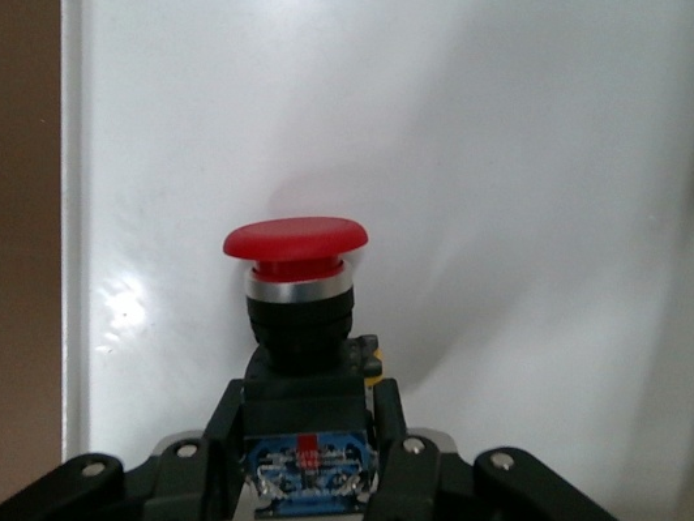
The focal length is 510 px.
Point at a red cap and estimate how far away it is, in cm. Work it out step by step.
Position in the image: (295, 248)
Endpoints: (230, 255), (364, 243)
Span in pixels = √((364 − 230)² + (255 − 243)²) = 135 px
Real span ≈ 3.9 cm
Distance = focal length × real span / span in pixels = 510 × 3.9 / 135 = 14.7 cm
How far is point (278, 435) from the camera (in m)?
0.133
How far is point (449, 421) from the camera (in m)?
0.198
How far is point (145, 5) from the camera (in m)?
0.160
